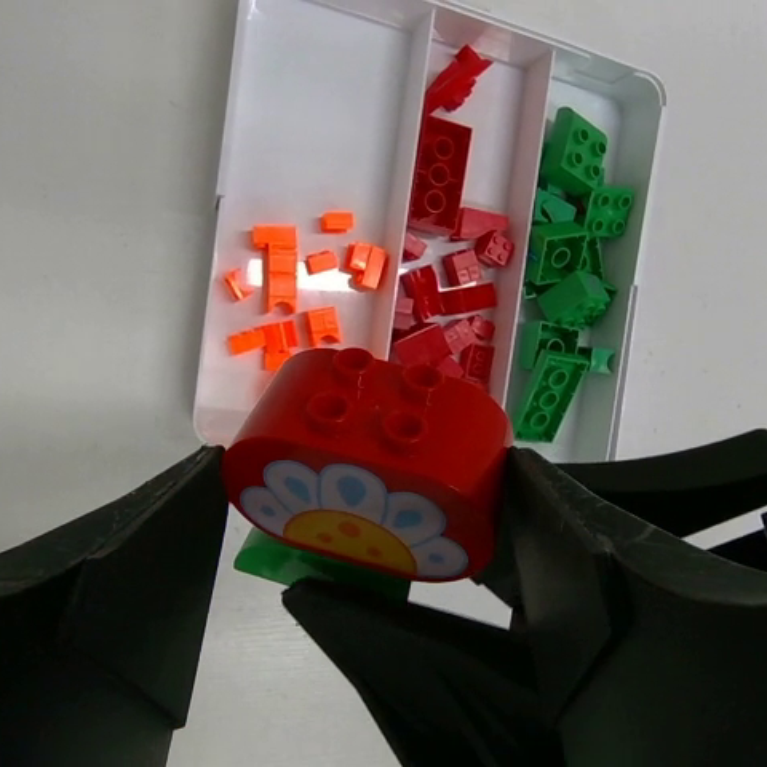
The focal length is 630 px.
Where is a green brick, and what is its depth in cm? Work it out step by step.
Position in the image: (574, 147)
Edges: (563, 188), (589, 121)
Size in the image = √((589 - 563)² + (188 - 121)²) = 72 px
Physical size ≈ 4.3 cm
Depth = focal length · physical size / size in the image = 630 · 4.3 / 72 = 37.6 cm
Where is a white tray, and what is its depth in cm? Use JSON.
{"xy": [333, 75], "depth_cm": 36.6}
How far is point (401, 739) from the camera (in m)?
0.155
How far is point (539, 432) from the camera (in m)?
0.416
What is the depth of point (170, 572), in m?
0.107
